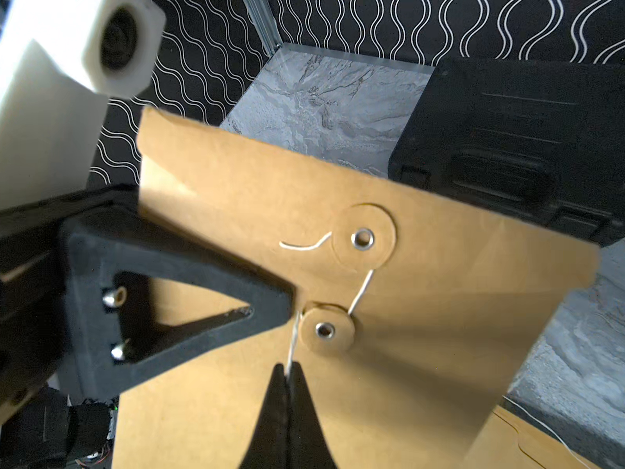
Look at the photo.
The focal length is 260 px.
closer one? pixel 529,243 / pixel 22,342
Pixel 22,342

I'd like to know the distance between pixel 529,243 and pixel 185,29. Measure in millimetres.
About 668mm

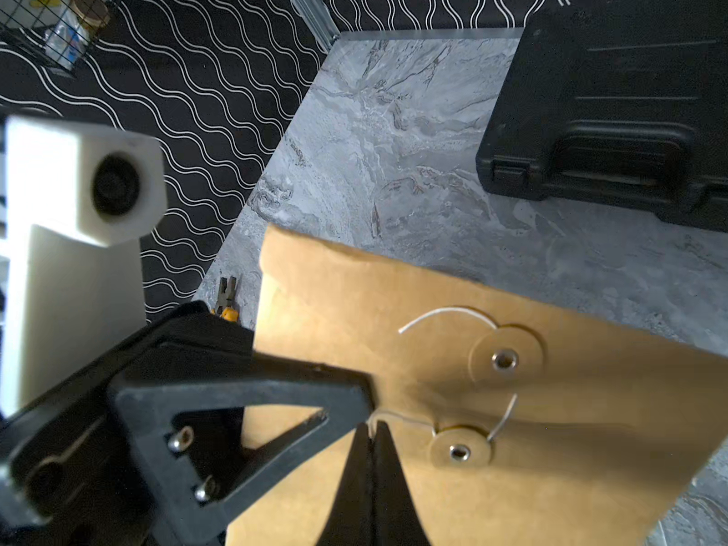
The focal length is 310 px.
closer one? pixel 645,17 / pixel 328,192
Pixel 645,17

I'd like to know the distance between pixel 436,436 and pixel 338,156. Measure in millimetres.
About 468mm

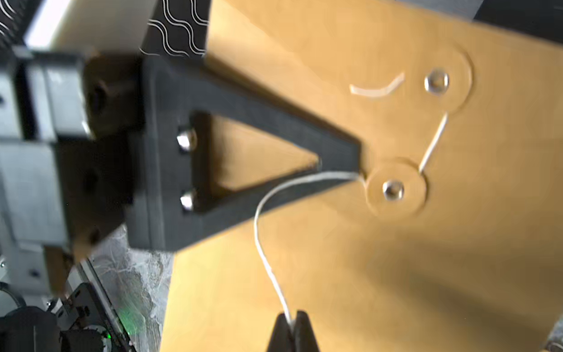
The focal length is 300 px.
I'd like to know the distance between the flap button seen at 437,81 and the body button seen at 393,189. Measure in millimetres.
About 41mm

